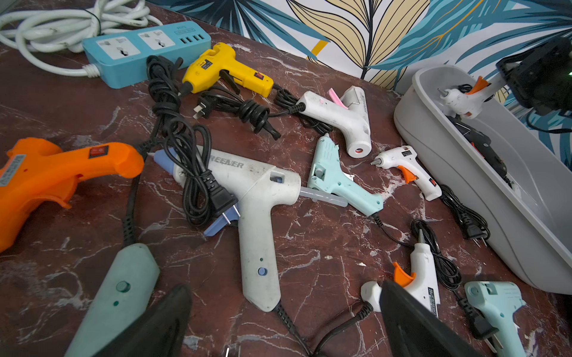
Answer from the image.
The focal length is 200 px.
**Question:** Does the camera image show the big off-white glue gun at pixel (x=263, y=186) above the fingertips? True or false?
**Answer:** true

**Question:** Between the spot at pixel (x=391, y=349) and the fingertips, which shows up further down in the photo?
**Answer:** the spot at pixel (x=391, y=349)

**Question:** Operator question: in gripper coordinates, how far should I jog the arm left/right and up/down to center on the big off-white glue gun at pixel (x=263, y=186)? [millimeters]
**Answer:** 25 millimeters left; 22 millimeters down

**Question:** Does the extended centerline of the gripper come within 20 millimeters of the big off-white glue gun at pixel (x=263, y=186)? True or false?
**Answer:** false

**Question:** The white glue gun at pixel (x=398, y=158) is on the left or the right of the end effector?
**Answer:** right

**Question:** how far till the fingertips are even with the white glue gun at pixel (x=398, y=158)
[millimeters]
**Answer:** about 278 millimeters

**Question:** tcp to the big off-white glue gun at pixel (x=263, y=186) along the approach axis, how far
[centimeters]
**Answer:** about 13.3 centimeters

